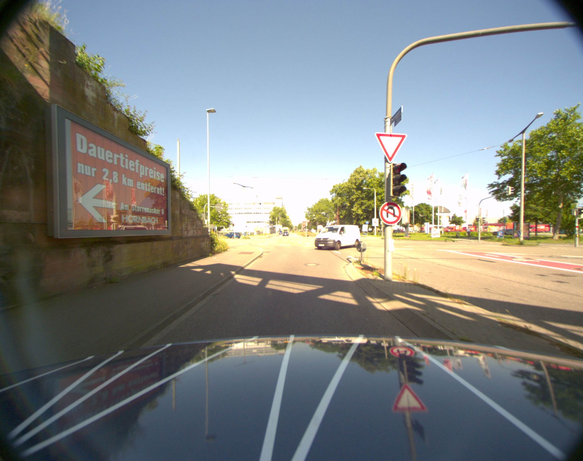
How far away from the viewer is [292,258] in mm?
12147

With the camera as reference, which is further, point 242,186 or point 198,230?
point 242,186

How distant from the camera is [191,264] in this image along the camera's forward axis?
964 centimetres

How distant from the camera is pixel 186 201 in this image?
10543 mm

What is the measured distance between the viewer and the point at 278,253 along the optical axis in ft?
48.7

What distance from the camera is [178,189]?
901 cm

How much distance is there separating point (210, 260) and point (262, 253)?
4.23 m

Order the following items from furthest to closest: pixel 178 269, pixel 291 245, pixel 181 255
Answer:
pixel 291 245 > pixel 181 255 > pixel 178 269

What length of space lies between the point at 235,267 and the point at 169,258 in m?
2.72

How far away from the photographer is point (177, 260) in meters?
9.15

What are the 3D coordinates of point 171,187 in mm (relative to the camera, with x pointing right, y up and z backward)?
(-5147, 1896, -8677)

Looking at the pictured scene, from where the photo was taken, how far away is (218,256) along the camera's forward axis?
12.3 metres

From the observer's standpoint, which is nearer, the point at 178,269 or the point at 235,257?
the point at 178,269

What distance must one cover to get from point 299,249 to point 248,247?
544cm

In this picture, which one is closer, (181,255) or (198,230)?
(181,255)

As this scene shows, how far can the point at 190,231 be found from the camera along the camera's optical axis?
10.5 m

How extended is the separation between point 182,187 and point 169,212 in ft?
5.74

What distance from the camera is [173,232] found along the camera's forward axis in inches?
353

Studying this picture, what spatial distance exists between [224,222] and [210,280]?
73.1 meters

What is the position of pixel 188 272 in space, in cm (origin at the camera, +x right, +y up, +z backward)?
(-401, -154, -786)

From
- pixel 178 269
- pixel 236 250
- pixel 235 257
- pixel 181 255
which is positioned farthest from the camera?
pixel 236 250

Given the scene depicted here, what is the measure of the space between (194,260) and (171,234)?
245cm

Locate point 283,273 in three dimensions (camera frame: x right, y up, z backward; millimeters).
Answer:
(-361, -1606, -8044)
